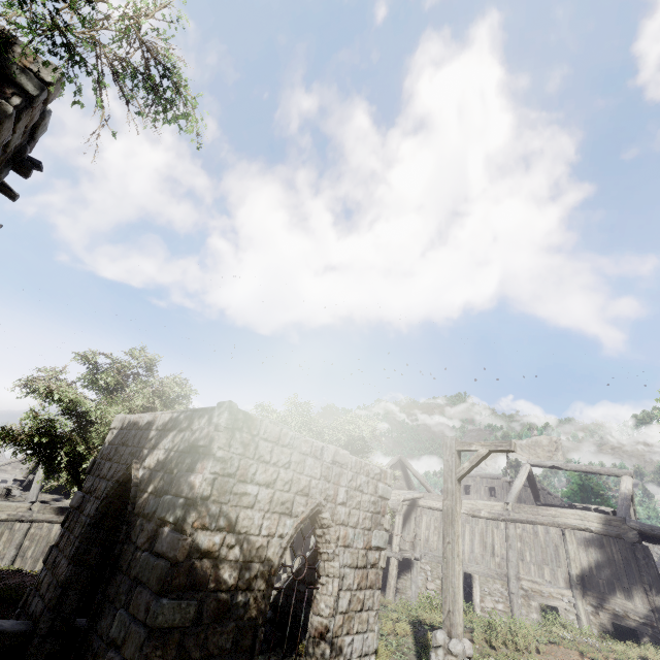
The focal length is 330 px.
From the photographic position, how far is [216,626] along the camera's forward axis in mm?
5324

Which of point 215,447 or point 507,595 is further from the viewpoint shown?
point 507,595

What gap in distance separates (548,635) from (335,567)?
819 cm

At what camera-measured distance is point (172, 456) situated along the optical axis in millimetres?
6680

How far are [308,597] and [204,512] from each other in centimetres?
596

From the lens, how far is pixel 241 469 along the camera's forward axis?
6219mm

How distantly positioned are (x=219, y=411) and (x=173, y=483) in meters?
1.53

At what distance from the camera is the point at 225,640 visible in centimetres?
539

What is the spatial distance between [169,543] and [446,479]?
219 inches

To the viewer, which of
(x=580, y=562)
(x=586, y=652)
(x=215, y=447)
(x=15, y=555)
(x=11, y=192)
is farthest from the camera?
(x=15, y=555)

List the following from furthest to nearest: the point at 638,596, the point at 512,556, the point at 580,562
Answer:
1. the point at 512,556
2. the point at 580,562
3. the point at 638,596

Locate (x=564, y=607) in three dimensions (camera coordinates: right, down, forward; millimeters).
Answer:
(9609, 11383, 13516)

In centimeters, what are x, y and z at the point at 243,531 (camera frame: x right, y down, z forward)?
(-157, 367, 600)

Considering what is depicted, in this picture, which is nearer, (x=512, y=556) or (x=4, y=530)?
(x=512, y=556)

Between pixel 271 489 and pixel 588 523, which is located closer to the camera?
pixel 271 489

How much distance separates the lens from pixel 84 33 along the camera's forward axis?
4121 mm

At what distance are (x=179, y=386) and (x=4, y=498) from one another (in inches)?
469

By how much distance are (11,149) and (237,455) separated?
6.56 metres

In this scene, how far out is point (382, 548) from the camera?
8844 millimetres

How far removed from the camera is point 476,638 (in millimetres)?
9875

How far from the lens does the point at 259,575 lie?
6062 millimetres

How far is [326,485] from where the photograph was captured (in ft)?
25.6

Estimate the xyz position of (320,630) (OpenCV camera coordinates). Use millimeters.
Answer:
(-207, 6341, 6961)
